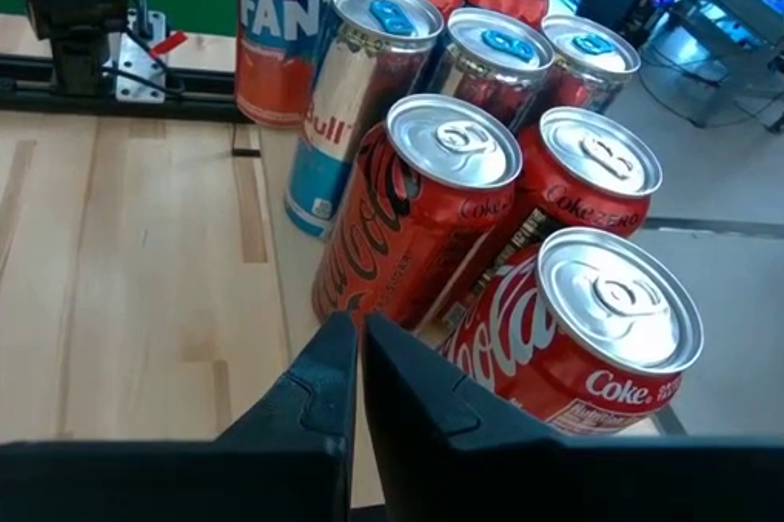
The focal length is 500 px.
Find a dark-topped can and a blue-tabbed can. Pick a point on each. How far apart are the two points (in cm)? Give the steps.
Dark-topped can: pixel (496, 59), depth: about 21.5 cm
Blue-tabbed can: pixel (382, 23), depth: about 21.4 cm
Gap across the image: about 5.2 cm
Depth gap = 21.5 - 21.4 = 0.1 cm
Total distance = sqrt(gap across the image^2 + depth gap^2) = sqrt(5.2^2 + 0.1^2) = 5.2 cm
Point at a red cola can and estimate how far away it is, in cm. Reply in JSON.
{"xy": [592, 177], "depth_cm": 19.4}
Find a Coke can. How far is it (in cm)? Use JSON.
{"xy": [578, 339], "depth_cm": 14.2}
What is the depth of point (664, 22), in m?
3.108
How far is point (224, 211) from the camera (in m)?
0.496
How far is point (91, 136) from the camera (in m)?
0.522
